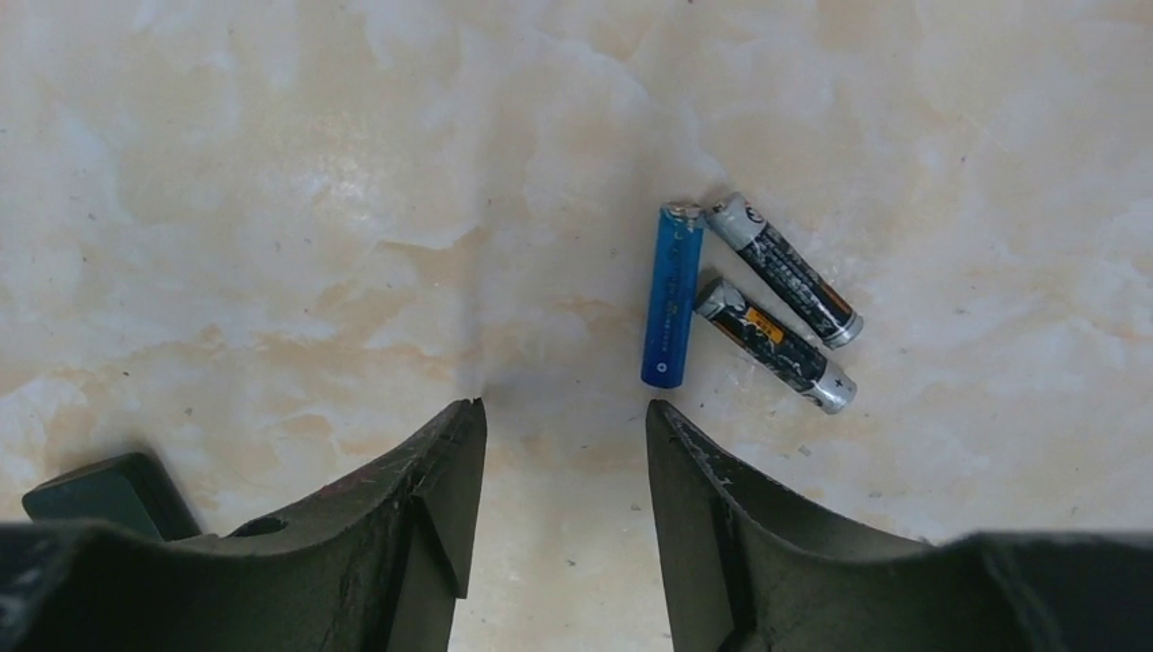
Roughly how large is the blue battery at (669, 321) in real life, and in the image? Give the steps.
Real size ≈ 4.4 cm
Endpoints: (662, 388), (683, 203)
Size in pixels = √((683 − 662)² + (388 − 203)²) = 186 px
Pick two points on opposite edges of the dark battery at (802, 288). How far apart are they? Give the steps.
Real size ≈ 4.3 cm
Endpoints: (719, 203), (851, 338)
Size in pixels = √((851 − 719)² + (338 − 203)²) = 189 px
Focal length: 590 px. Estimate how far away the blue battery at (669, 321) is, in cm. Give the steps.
Depth = focal length × real size ÷ size in pixels = 590 × 4.4 ÷ 186 = 14.0 cm
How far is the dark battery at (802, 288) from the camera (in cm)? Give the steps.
Depth = focal length × real size ÷ size in pixels = 590 × 4.3 ÷ 189 = 13.4 cm
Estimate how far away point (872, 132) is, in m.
0.128
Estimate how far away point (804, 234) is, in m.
0.135
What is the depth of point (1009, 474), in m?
0.146
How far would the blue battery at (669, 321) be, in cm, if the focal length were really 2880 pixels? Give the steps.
Depth = focal length × real size ÷ size in pixels = 2880 × 4.4 ÷ 186 = 68.1 cm
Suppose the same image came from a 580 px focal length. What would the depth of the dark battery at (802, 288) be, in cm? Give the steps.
Depth = focal length × real size ÷ size in pixels = 580 × 4.3 ÷ 189 = 13.2 cm
